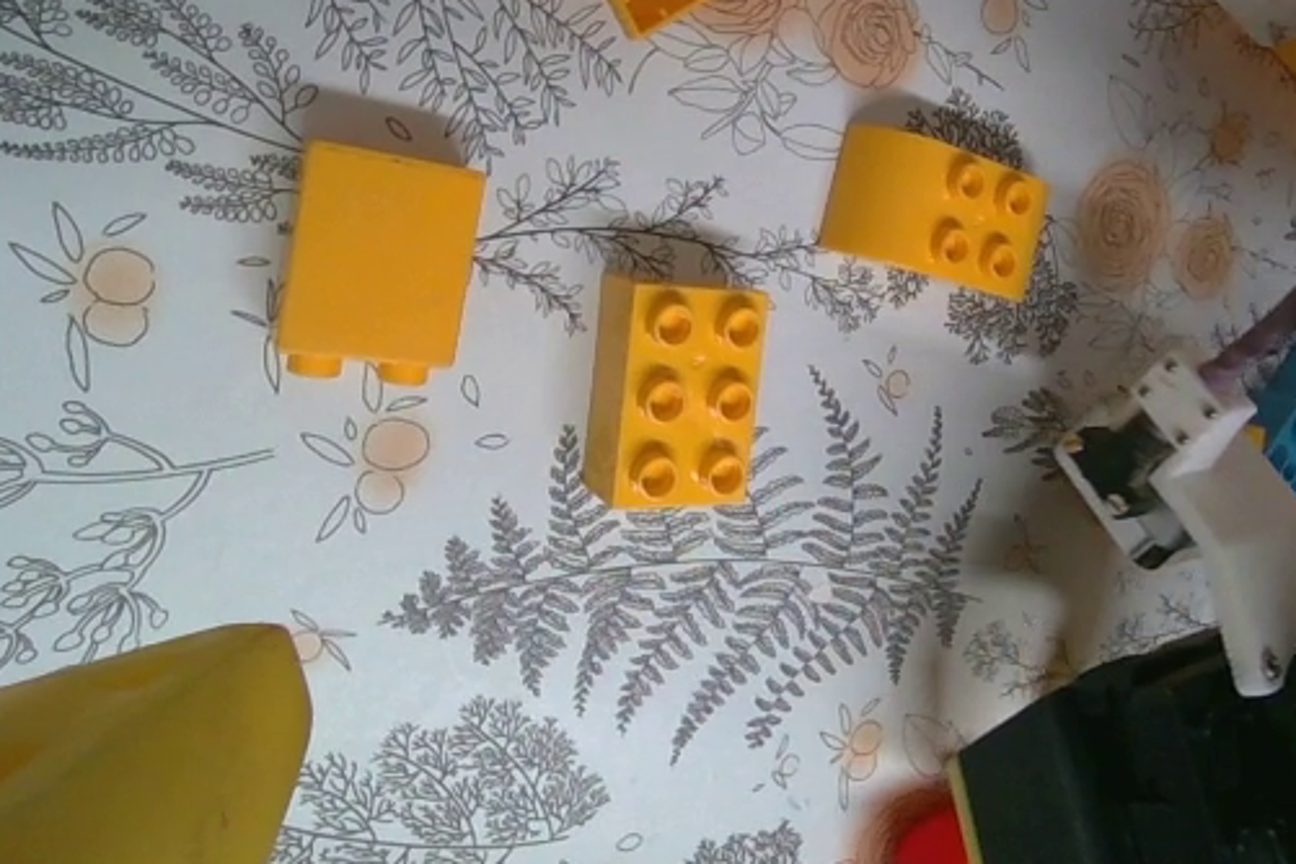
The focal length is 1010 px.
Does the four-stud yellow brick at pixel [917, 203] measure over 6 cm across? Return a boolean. false
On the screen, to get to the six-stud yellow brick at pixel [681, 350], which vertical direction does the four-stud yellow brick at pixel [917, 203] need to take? down
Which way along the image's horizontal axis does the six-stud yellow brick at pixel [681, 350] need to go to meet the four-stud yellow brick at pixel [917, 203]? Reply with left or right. right
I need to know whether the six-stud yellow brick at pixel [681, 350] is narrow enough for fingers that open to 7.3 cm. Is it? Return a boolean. true
